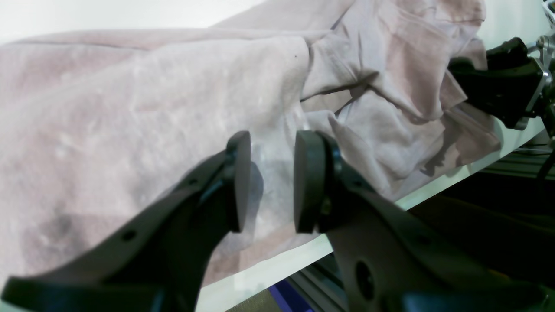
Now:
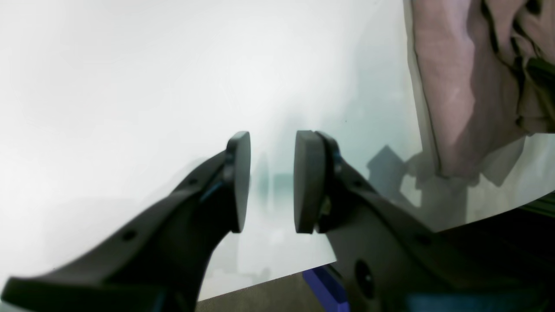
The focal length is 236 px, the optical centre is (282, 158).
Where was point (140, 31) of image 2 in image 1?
out of view
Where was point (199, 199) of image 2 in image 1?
on the gripper
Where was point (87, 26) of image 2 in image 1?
out of view
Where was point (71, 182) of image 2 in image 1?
out of view
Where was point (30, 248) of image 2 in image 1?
out of view
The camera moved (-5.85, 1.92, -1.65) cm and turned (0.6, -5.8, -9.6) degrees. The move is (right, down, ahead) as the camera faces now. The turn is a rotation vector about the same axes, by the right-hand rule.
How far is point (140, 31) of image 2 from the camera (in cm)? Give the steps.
Same point in image 1: out of view, so can't triangulate
Depth by eye ≈ 16.5 cm
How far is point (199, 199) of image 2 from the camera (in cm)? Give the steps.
Same point in image 1: it moves with the camera, so can't triangulate
Depth by eye ≈ 7.6 cm
